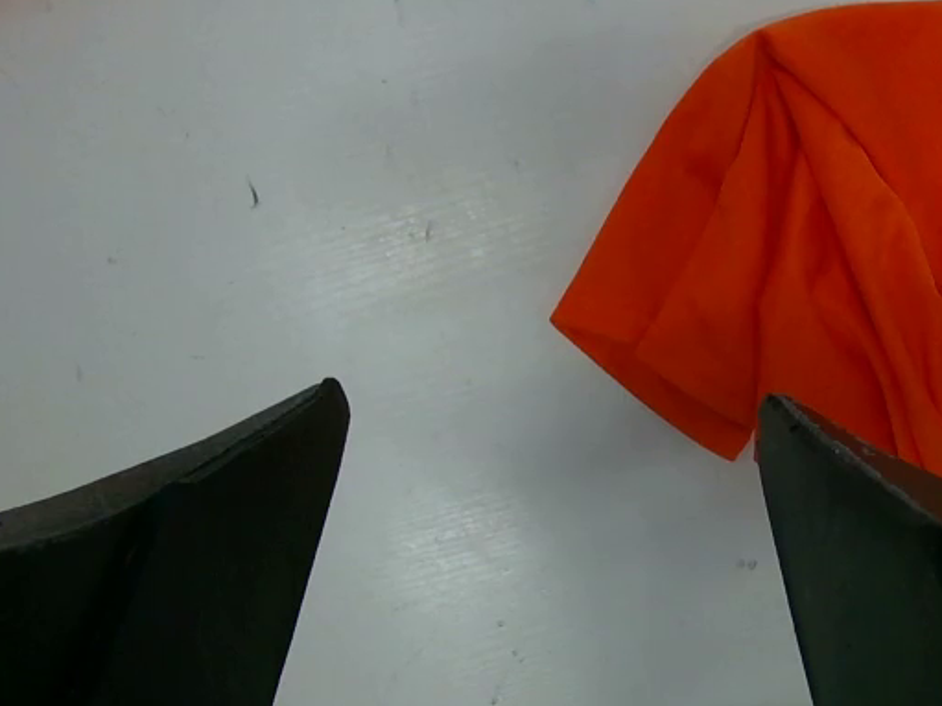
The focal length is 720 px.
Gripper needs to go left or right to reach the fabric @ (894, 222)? Right!
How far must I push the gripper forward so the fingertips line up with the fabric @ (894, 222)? Close to 13.8 cm.
